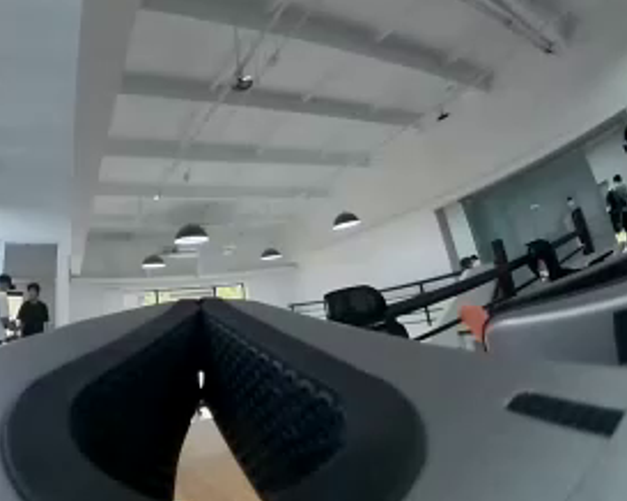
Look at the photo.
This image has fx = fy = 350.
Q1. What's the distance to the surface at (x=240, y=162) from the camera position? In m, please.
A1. 5.96 m

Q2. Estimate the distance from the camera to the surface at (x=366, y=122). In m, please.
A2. 6.03 m

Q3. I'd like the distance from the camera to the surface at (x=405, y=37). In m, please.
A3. 4.00 m

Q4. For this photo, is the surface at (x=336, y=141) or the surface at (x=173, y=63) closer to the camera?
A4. the surface at (x=173, y=63)

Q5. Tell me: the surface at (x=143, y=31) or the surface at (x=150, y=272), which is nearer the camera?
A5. the surface at (x=143, y=31)

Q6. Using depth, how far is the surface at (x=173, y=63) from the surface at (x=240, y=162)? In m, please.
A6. 2.65 m

